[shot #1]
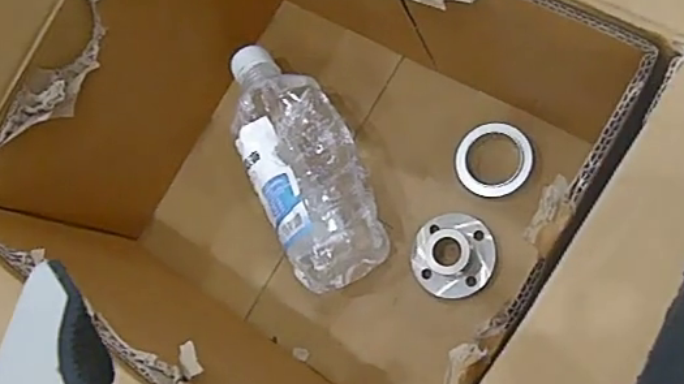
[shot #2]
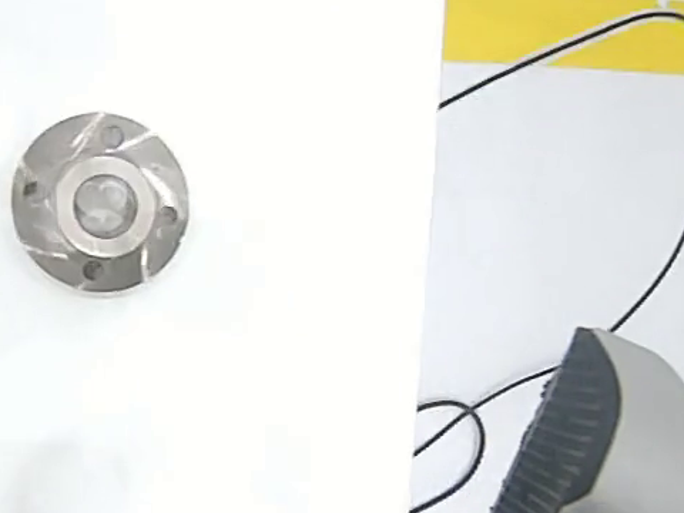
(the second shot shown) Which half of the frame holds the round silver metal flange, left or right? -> left
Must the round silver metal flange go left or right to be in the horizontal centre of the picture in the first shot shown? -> left
